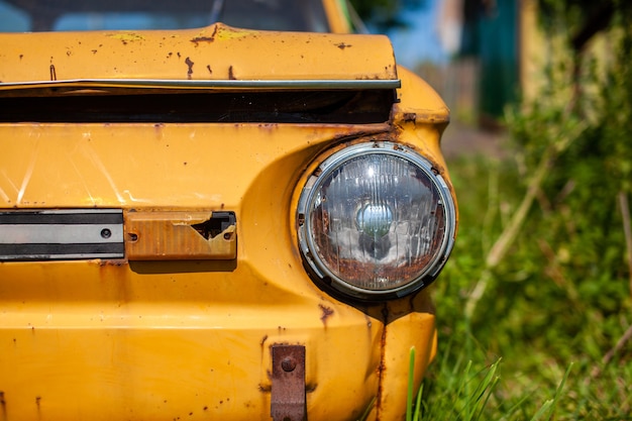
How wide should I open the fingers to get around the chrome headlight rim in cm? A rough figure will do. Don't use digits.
Nineteen centimetres.
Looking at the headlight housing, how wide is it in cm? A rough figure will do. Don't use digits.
Nineteen centimetres.
